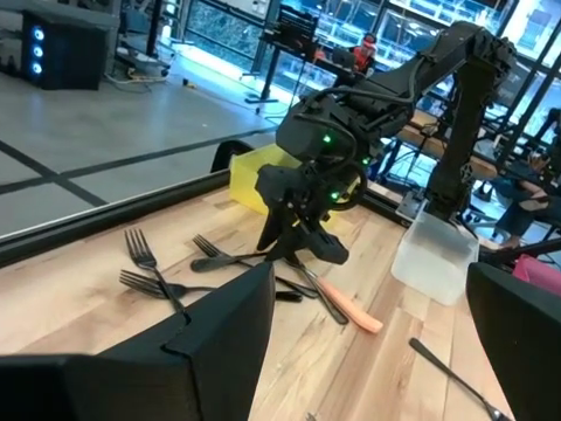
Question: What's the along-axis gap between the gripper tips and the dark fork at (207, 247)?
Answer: 0.358 m.

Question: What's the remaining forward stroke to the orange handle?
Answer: 0.310 m.

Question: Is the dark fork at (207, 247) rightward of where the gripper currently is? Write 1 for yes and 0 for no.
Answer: 0

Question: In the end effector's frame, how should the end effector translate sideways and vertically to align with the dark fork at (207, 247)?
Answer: 0.183 m left, 0.156 m down.

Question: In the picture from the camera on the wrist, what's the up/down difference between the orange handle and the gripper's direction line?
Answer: 0.227 m down.

